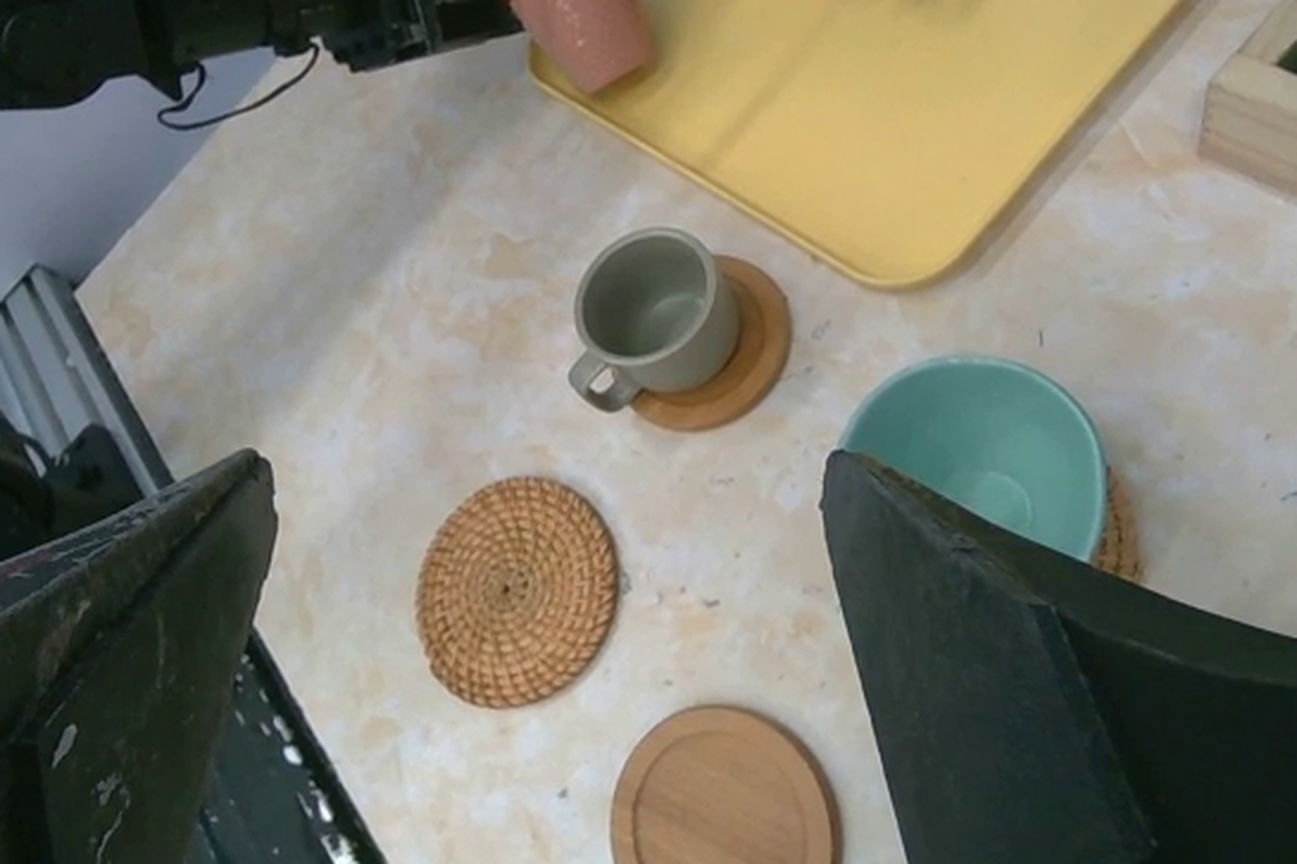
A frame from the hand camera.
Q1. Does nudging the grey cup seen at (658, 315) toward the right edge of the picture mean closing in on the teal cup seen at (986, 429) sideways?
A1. yes

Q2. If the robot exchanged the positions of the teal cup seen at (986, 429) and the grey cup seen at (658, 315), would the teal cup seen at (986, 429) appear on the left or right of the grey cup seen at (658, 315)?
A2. left

